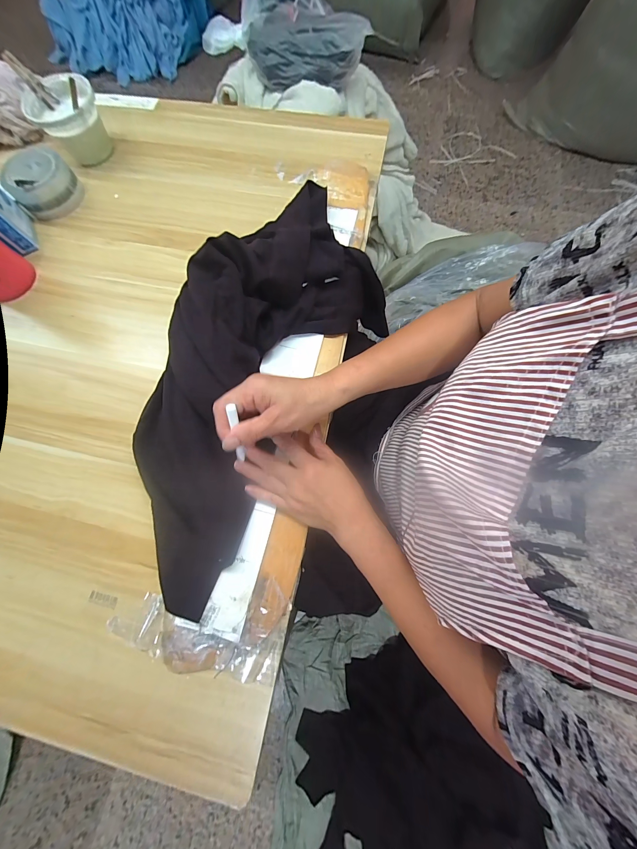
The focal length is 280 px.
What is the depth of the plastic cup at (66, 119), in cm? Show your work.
Edges: (53, 74), (87, 167)
Actual size ≈ 16.7 cm
Size in pixels = √((87 − 53)² + (167 − 74)²) = 99 px
Distance from the camera = focal length × actual size ÷ size in pixels = 280 × 16.7 ÷ 99 = 47.2 cm
